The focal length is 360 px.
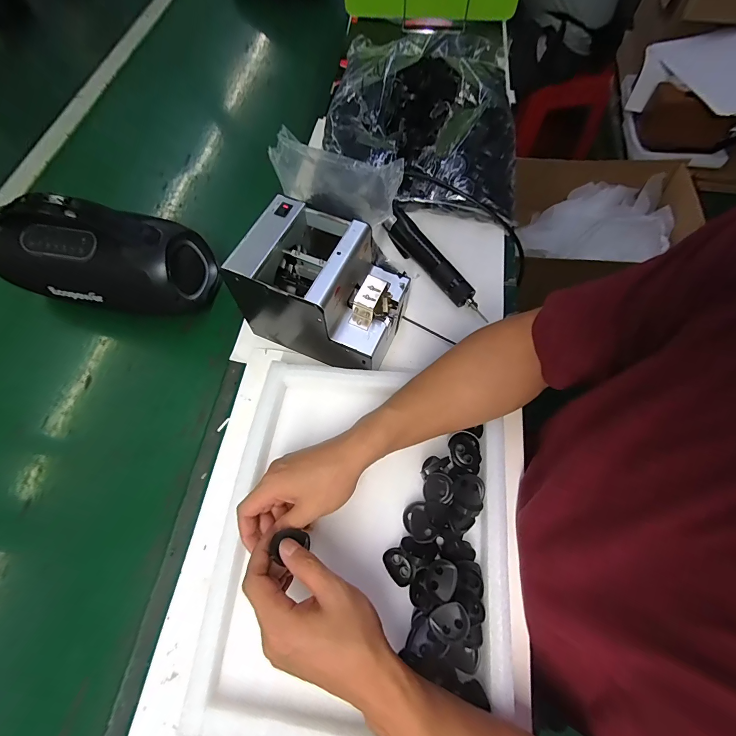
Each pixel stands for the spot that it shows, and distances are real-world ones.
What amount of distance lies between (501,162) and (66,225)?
618mm

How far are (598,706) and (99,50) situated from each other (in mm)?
1771

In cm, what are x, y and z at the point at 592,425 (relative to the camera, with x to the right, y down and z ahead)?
(18.6, 4.8, 29.6)

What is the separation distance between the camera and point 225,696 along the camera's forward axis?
32.6 centimetres

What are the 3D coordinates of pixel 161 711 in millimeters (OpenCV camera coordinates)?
(-198, 330, 343)

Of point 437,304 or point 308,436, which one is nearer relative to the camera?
point 308,436

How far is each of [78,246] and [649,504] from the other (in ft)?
2.075

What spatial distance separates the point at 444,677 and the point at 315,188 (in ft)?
1.900

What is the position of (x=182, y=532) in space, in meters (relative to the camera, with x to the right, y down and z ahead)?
(-0.212, 0.188, 0.409)

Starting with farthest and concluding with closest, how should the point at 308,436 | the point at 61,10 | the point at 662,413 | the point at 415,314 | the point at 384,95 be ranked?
1. the point at 61,10
2. the point at 384,95
3. the point at 415,314
4. the point at 308,436
5. the point at 662,413

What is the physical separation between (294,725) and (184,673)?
0.425 feet

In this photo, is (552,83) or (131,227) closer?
(131,227)

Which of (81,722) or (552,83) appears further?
(552,83)

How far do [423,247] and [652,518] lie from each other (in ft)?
1.385

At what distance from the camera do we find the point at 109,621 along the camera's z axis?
0.407m

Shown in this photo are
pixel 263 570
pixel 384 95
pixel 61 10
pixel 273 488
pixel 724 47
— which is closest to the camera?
pixel 263 570

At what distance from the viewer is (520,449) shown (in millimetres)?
431

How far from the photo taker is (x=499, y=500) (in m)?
0.371

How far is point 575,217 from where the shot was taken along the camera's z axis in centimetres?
101.9

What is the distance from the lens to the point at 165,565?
39.2cm

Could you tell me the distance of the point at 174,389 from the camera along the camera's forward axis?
534 mm

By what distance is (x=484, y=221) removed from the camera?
0.582 metres

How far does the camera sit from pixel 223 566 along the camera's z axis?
34.8 cm
